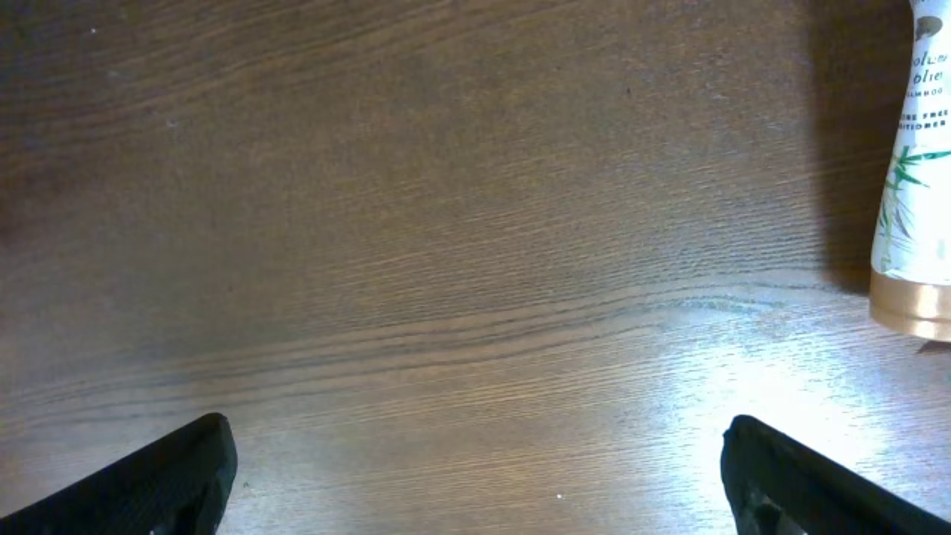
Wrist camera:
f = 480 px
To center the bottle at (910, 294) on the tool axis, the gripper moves 19.1 cm to the right and 2.7 cm down.
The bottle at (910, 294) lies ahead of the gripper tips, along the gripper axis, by 11.5 cm.
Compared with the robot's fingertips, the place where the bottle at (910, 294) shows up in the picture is higher.
